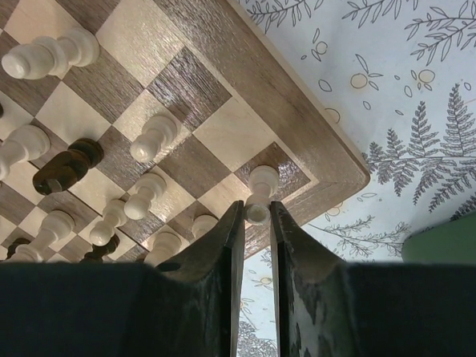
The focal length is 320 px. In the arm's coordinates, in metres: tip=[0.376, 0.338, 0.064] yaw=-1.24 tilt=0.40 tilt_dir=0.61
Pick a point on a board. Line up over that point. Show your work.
Board: at (184, 57)
Where the gripper would land: (255, 210)
Offset right in the picture ≈ -0.035 m
Offset up in the picture ≈ 0.066 m
Picture right, in the arm's axes = (cos(yaw), sin(yaw)) = (cos(-1.24), sin(-1.24)) = (0.325, -0.946)
Picture up, in the arm's axes = (-sin(yaw), cos(yaw)) = (0.946, 0.325)
Move = offset right × picture right + offset up × picture up = -0.035 × (0.325, -0.946) + 0.066 × (0.946, 0.325) = (0.051, 0.055) m
New position = tip + move = (0.376, 0.338) + (0.051, 0.055) = (0.427, 0.393) m
Length of the move = √(0.051² + 0.055²) = 0.075 m
Lined up already (within 0.02 m)? 0.075 ≥ 0.02, so no
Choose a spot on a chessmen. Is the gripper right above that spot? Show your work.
Chessmen: at (38, 59)
Where the gripper would land: (255, 210)
Offset right in the picture ≈ -0.077 m
Offset up in the picture ≈ 0.070 m
Picture right, in the arm's axes = (cos(yaw), sin(yaw)) = (cos(-1.24), sin(-1.24)) = (0.325, -0.946)
Picture up, in the arm's axes = (-sin(yaw), cos(yaw)) = (0.946, 0.325)
Move = offset right × picture right + offset up × picture up = -0.077 × (0.325, -0.946) + 0.070 × (0.946, 0.325) = (0.041, 0.096) m
New position = tip + move = (0.376, 0.338) + (0.041, 0.096) = (0.417, 0.434) m
Length of the move = √(0.041² + 0.096²) = 0.104 m
Lined up (within 0.02 m)? 0.104 ≥ 0.02, so no
